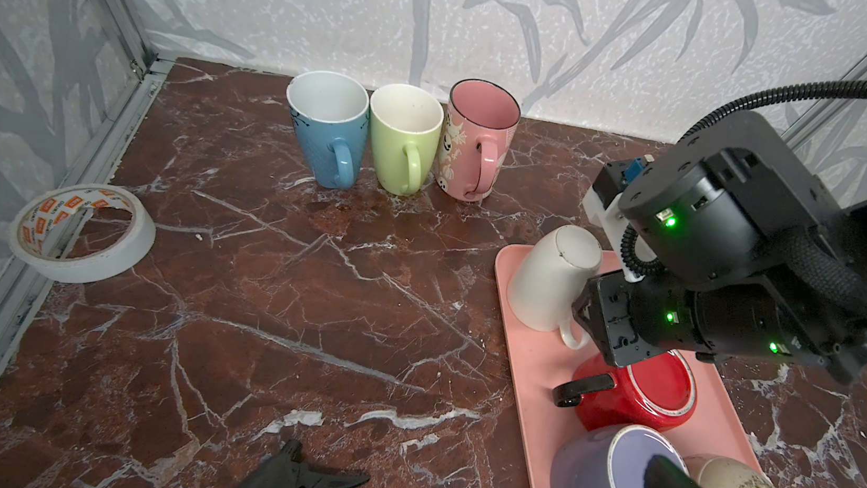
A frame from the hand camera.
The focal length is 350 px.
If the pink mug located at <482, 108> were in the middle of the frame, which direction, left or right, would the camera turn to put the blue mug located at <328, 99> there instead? Left.
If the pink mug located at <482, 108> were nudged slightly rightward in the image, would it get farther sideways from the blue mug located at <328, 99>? Yes.
